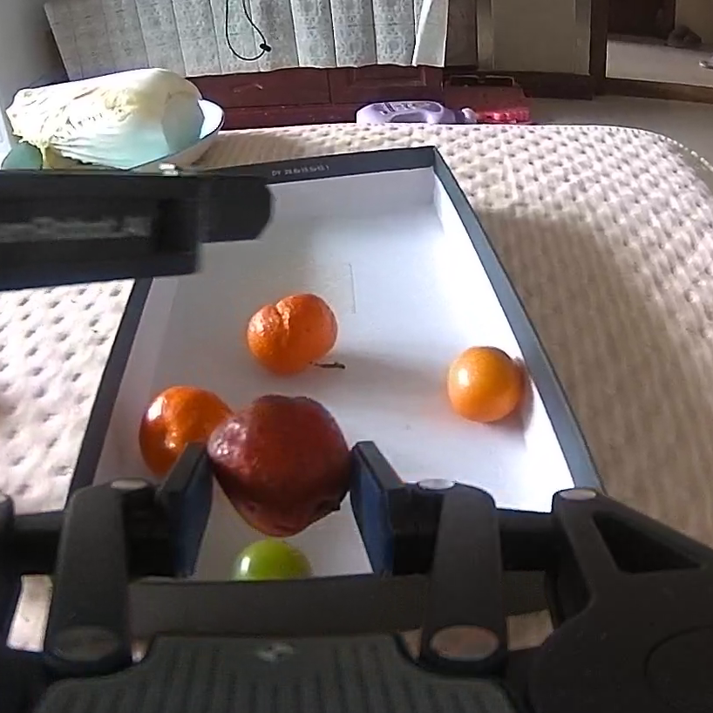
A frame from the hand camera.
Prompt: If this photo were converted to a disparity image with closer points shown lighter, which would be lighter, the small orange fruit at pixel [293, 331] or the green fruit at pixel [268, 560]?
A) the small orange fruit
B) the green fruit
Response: B) the green fruit

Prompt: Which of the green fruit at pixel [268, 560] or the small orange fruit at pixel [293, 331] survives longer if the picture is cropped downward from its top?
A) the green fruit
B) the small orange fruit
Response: A) the green fruit

